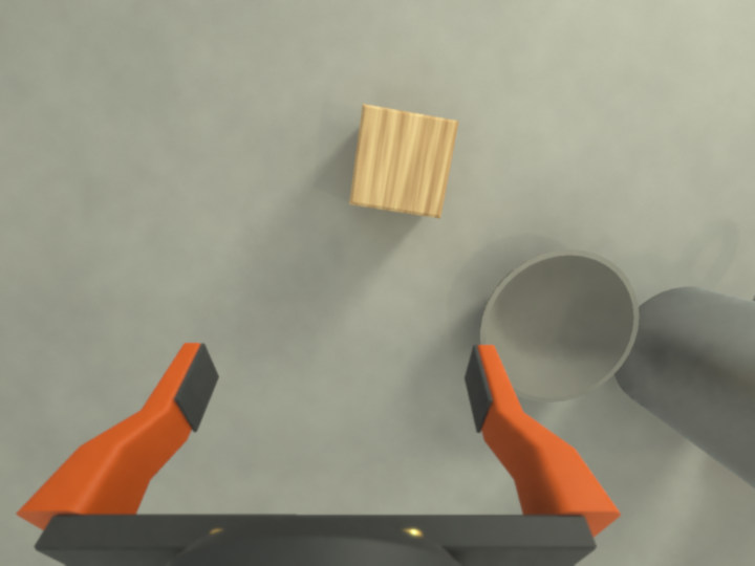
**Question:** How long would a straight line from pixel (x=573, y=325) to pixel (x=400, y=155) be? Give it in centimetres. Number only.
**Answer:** 15

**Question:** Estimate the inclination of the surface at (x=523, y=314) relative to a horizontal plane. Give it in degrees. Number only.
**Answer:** 0

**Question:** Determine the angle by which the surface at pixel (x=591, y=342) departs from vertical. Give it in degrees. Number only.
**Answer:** 39

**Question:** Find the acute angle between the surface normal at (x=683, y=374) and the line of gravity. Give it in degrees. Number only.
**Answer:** 90

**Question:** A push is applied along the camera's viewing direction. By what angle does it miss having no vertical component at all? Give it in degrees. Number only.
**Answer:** 77

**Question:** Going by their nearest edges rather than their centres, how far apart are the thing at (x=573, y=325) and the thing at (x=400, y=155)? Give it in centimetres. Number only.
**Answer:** 5

